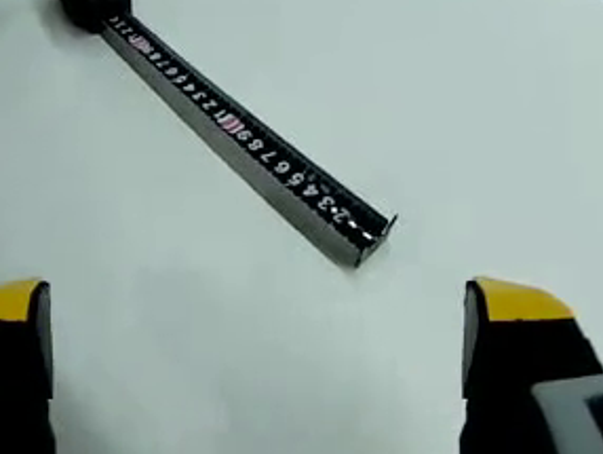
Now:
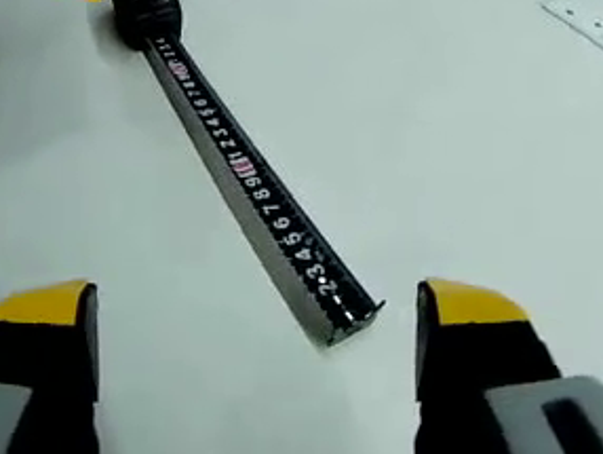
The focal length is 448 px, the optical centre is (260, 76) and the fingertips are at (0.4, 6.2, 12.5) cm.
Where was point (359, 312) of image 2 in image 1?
[375, 230]
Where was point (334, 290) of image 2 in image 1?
[347, 216]
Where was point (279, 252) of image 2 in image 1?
[288, 193]
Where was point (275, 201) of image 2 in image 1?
[270, 149]
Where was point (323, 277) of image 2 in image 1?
[334, 207]
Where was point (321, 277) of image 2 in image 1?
[333, 207]
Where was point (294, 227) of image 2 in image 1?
[294, 168]
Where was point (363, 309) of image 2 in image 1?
[378, 227]
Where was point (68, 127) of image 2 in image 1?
[47, 124]
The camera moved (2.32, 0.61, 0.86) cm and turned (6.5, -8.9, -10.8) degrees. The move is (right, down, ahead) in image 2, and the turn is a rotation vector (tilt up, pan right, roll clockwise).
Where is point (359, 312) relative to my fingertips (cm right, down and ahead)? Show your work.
Same point in image 1: (375, 230)
Lens distortion: too large to triangulate
Estimated depth ≈ 16.5 cm
Right of the camera ≈ 4.1 cm
Down from the camera ≈ 9.8 cm
From the fingertips = (right, down, depth) - fingertips = (4.1, 9.8, 16.5) - (0.4, 6.2, 12.5) = (3.7, 3.6, 4.0) cm
If I closed now, would that point be between the fingertips? no
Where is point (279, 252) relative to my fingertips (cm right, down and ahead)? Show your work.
Same point in image 1: (288, 193)
Lens distortion: small
With the camera's turn undone = (288, 193) rotated by (-6.5, 8.9, 10.8) degrees = (332, 262)
Disparity in x = 332 - 279 = 53 px
Pixels from centre = 332 - 260 = 72 px
Depth = (focal length · move right - pixels from centre · move ahead) / disparity = (448 · 2.32 - 72 · 0.86) / 53 = (1039.36 - 61.92) / 53 = 977.44 / 53 = 18.4 cm
Right of the camera ≈ 0.8 cm
Down from the camera ≈ 7.6 cm
From the fingertips = (right, down, depth) - fingertips = (0.8, 7.6, 18.4) - (0.4, 6.2, 12.5) = (0.4, 1.4, 5.9) cm
If I closed now, would that point be between the fingertips? no
